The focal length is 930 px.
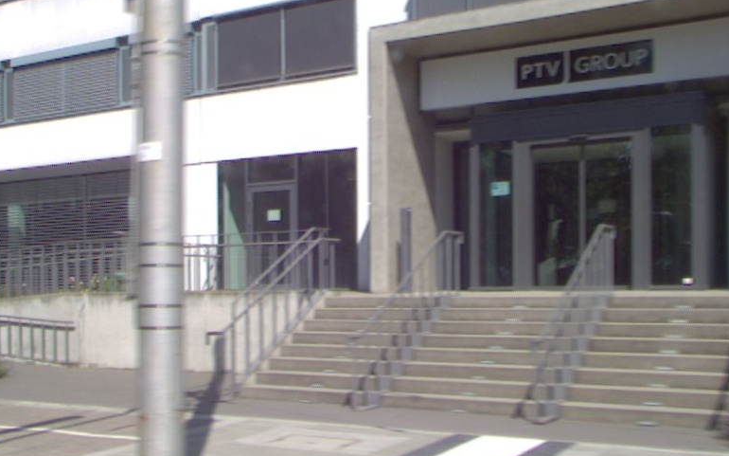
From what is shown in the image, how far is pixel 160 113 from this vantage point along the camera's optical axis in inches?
244

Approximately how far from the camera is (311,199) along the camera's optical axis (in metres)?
24.2

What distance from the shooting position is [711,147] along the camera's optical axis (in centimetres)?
1591

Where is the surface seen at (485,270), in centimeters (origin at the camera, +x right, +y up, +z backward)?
(231, -80, -1811)

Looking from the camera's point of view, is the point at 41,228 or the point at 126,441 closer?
the point at 126,441

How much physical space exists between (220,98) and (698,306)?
12.3 metres

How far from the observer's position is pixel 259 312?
580 inches

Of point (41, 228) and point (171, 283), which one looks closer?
point (171, 283)

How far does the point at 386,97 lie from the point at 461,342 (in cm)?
524

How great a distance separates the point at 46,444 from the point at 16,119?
55.7ft

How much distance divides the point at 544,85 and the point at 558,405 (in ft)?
23.0

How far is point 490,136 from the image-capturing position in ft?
52.2

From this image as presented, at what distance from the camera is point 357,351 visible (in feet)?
34.8

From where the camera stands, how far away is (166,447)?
19.7ft

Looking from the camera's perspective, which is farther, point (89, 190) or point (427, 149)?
point (89, 190)

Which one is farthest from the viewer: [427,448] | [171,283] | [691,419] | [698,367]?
[698,367]

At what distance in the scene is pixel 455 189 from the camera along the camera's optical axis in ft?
61.8

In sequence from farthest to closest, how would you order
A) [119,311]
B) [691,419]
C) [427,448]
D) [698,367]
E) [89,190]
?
1. [89,190]
2. [119,311]
3. [698,367]
4. [691,419]
5. [427,448]

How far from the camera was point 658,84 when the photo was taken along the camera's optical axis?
1525 cm

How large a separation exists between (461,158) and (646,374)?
9587 mm

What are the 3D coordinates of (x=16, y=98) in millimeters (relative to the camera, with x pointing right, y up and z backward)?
(-9040, 3236, -23881)

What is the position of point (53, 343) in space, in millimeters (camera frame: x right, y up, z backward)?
(-5791, -2057, -16892)

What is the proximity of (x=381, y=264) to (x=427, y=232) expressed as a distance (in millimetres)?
1645
